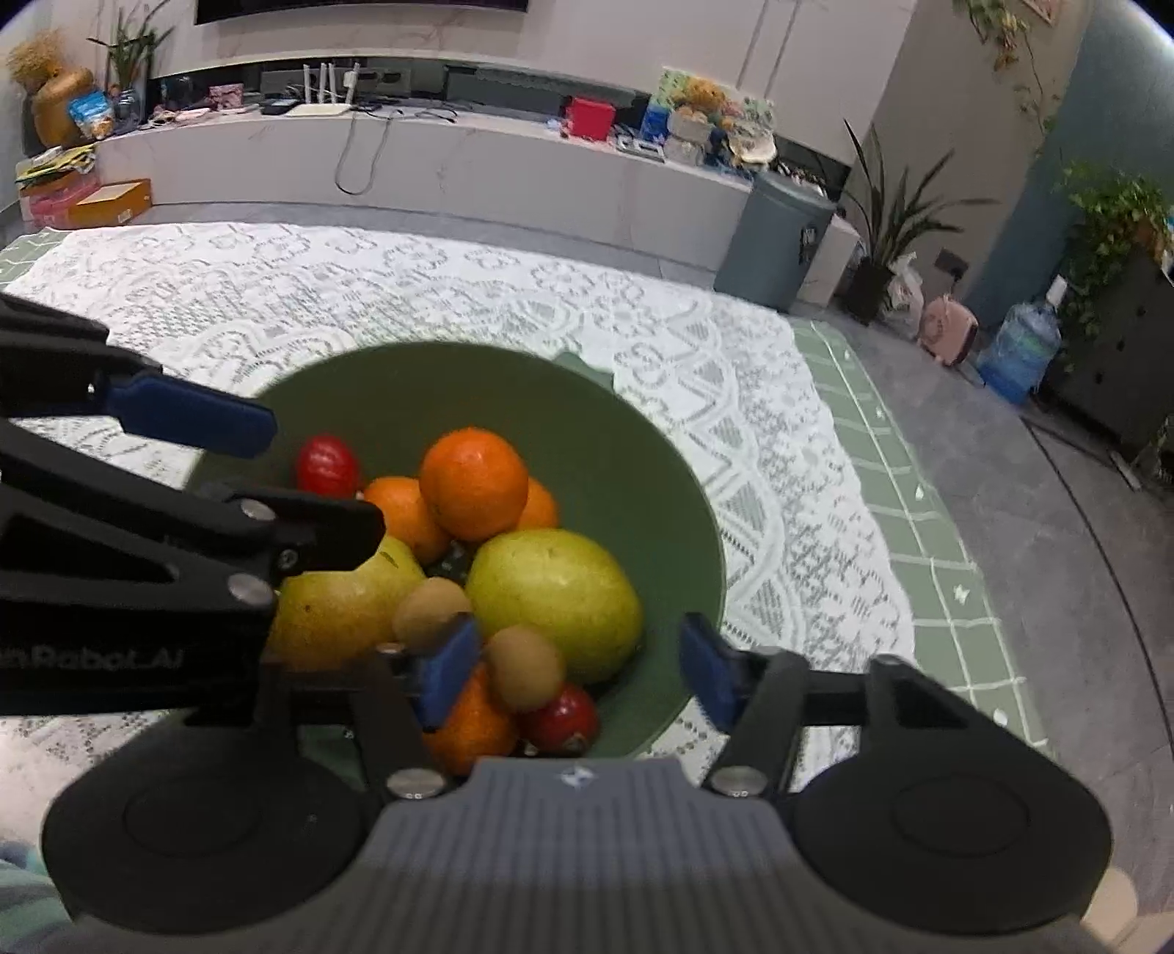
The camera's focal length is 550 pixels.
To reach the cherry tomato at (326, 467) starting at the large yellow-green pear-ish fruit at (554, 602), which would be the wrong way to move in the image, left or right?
right
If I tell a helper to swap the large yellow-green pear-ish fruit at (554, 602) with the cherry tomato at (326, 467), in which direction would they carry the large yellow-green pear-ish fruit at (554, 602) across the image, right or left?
left
